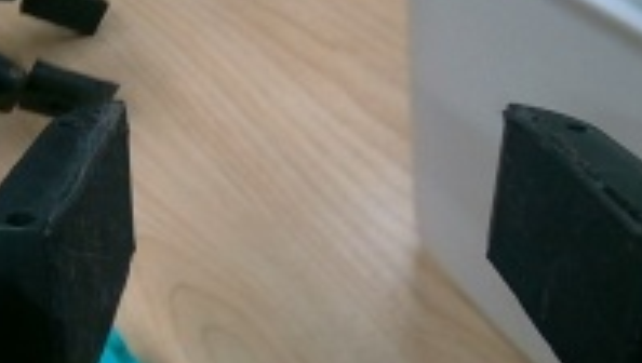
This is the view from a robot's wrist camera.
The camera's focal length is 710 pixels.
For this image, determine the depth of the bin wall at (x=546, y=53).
13.3 centimeters

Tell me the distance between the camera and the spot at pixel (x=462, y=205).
20.3 centimeters

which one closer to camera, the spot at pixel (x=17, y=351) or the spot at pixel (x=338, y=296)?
The spot at pixel (x=17, y=351)

